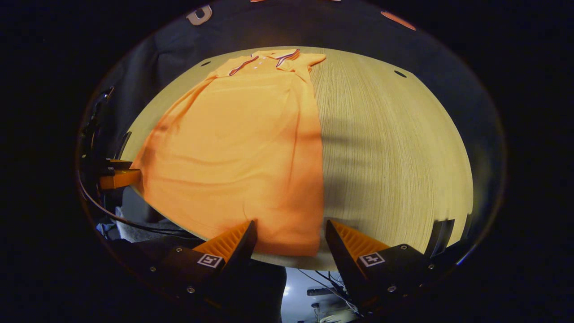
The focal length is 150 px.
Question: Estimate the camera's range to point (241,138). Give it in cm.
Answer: 18 cm

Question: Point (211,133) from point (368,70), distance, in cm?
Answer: 44 cm

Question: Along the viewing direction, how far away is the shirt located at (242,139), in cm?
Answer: 18 cm

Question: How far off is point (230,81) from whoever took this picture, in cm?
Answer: 26 cm

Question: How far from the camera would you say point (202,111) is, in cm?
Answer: 21 cm

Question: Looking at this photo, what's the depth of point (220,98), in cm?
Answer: 23 cm

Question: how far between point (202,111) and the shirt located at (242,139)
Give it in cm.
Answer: 13 cm

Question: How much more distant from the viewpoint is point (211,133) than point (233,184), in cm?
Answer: 4 cm

